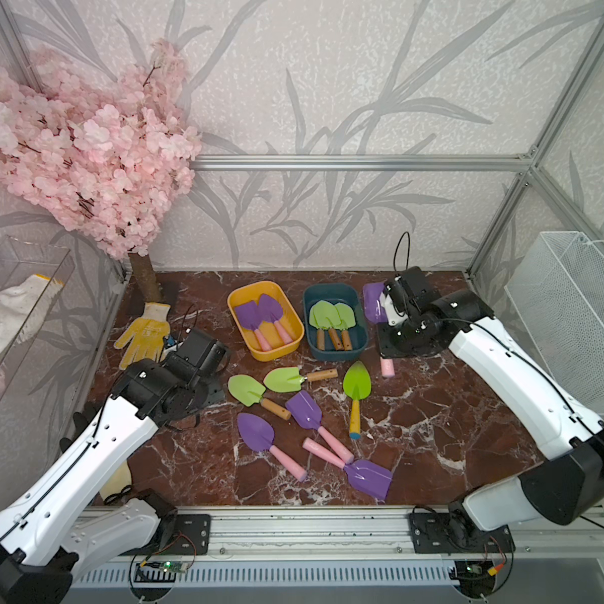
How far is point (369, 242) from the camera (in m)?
1.196
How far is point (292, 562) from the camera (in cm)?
72.5
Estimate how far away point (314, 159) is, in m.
0.969
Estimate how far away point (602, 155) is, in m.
0.782
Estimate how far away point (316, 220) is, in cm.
113.1
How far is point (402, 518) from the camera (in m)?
0.785
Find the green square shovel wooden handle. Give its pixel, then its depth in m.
(316, 317), 1.095 m
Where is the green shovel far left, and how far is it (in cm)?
(318, 313), 110.8 cm
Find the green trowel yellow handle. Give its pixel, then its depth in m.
(357, 381), 0.968 m
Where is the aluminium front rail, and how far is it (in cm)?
(589, 534), 75.4 cm
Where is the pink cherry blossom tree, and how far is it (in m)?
(109, 152), 0.671 m
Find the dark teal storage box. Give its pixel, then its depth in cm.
(336, 294), 115.6 cm
